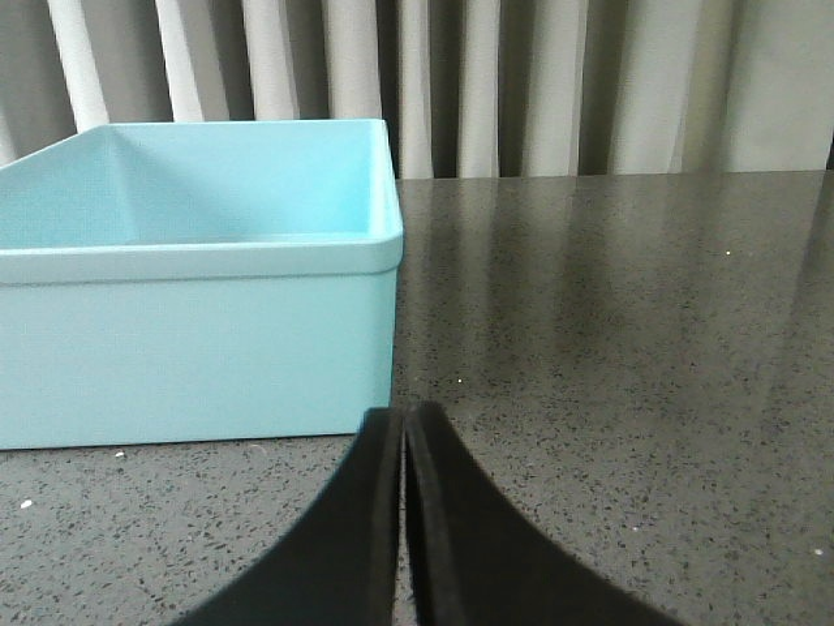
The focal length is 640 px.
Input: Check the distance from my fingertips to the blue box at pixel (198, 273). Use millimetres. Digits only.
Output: 171
